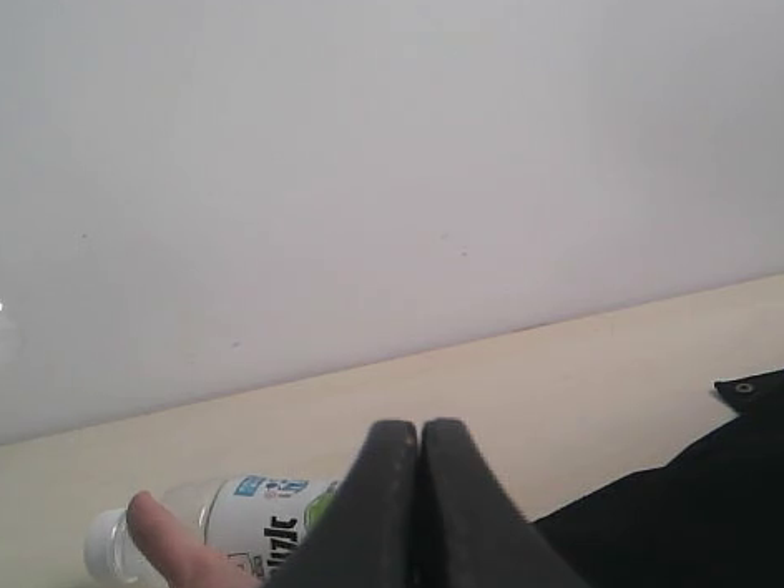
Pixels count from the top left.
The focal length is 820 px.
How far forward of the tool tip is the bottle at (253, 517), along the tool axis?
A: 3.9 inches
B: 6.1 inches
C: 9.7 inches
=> C
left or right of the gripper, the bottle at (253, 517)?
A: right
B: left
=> B
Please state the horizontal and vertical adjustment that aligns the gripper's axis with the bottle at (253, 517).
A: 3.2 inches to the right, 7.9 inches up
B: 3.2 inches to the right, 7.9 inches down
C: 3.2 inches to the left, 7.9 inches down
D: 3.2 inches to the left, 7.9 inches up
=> C
